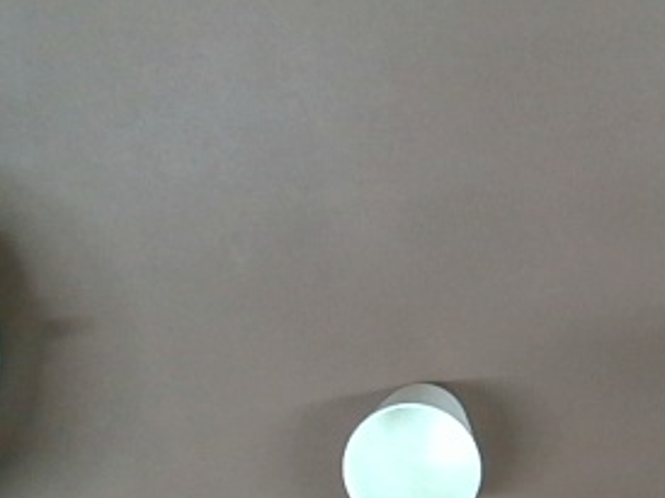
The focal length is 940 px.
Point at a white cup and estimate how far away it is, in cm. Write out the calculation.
Position in the image: (408, 462)
Endpoints: (345, 484), (474, 441)
Size in pixels = sqrt((474 - 345)^2 + (484 - 441)^2) = 136 px
True size ≈ 7.3 cm
Distance from the camera = focal length * true size / size in pixels = 940 * 7.3 / 136 = 50.5 cm
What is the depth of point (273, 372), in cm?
60.1
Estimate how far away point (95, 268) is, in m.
0.591
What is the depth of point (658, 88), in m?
0.570
